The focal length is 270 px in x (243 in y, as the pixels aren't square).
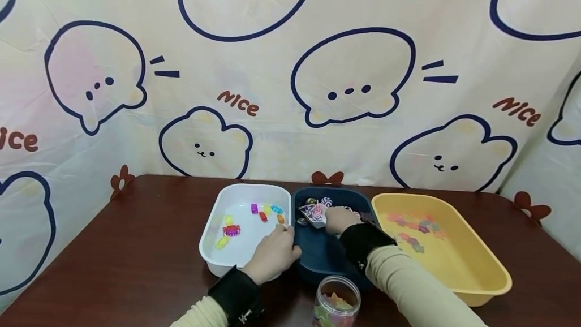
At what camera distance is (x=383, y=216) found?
26.35 inches

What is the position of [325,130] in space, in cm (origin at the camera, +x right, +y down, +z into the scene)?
(9.2, -9.6, 73.7)

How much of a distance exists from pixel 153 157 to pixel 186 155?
0.330 ft

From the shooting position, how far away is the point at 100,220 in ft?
1.947

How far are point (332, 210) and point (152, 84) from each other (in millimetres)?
533

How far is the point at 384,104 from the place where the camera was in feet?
2.295

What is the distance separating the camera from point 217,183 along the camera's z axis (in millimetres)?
795

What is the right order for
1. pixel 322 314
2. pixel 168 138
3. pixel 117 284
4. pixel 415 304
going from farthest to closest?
pixel 168 138
pixel 117 284
pixel 322 314
pixel 415 304

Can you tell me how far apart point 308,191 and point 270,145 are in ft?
0.616

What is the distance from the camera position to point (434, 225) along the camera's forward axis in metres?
0.639

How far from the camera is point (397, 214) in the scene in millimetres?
667

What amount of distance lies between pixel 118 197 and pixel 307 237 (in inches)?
20.30

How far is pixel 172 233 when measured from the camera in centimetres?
57.5

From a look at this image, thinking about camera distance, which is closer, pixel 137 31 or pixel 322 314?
pixel 322 314

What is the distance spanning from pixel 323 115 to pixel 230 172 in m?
0.308

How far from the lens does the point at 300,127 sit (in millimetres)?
727

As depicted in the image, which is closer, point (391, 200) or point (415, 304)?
point (415, 304)

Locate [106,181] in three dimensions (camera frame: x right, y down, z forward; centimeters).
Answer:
(-46.2, 5.0, 62.3)

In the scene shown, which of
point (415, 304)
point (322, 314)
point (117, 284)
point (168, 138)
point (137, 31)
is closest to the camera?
point (415, 304)

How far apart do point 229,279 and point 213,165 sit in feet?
1.485

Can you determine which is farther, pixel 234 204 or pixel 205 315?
pixel 234 204

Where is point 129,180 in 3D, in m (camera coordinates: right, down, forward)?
(-0.467, 0.054, 0.731)

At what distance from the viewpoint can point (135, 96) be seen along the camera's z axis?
2.128 ft
